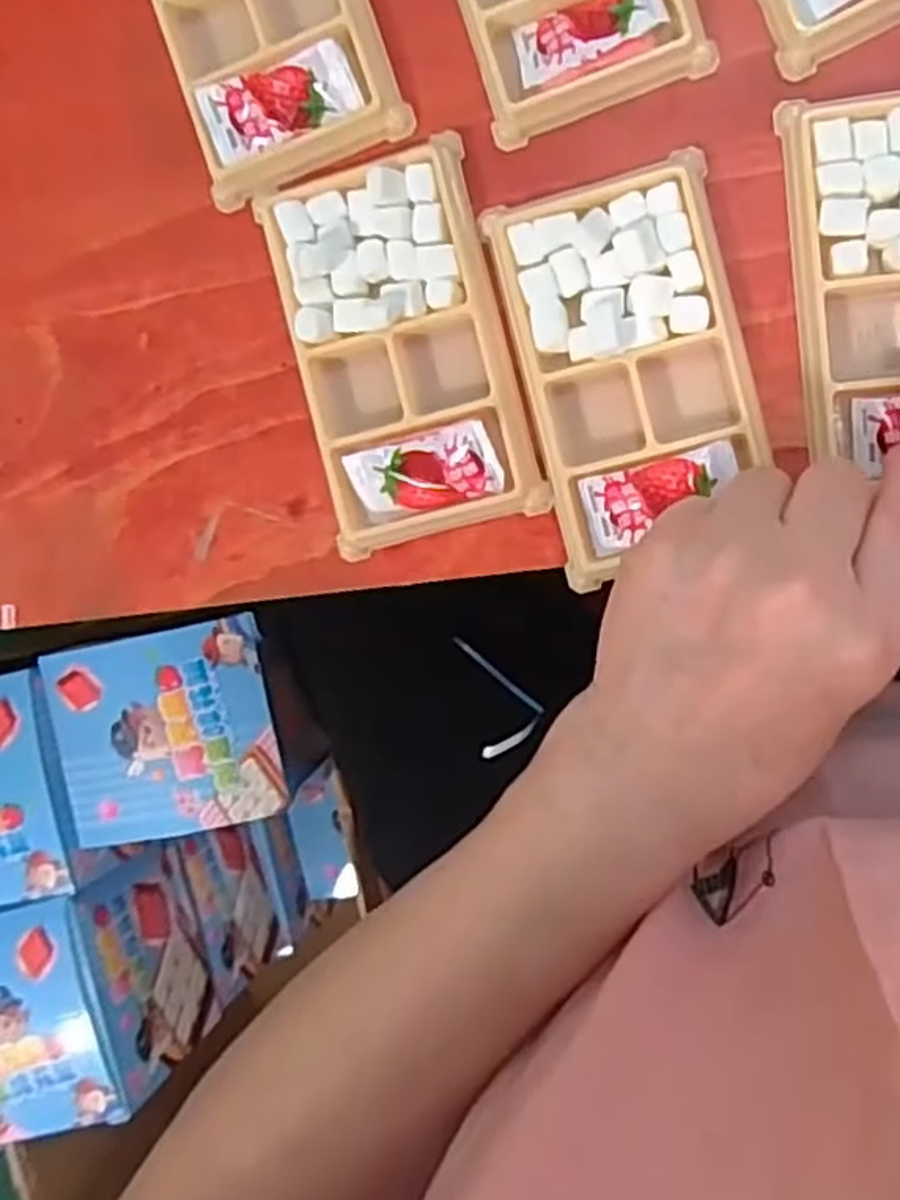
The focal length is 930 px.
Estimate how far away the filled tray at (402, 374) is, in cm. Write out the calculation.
Opposite edges: (359, 164), (450, 530)
Actual size ≈ 13.5 cm
Apparent size = √((450 - 359)² + (530 - 164)²) = 377 px
Distance = focal length × actual size / apparent size = 930 × 13.5 / 377 = 33.3 cm
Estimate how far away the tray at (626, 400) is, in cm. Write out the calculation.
Opposite edges: (498, 207), (593, 592)
Actual size ≈ 13.7 cm
Apparent size = √((593 - 498)² + (592 - 207)²) = 397 px
Distance = focal length × actual size / apparent size = 930 × 13.7 / 397 = 32.1 cm
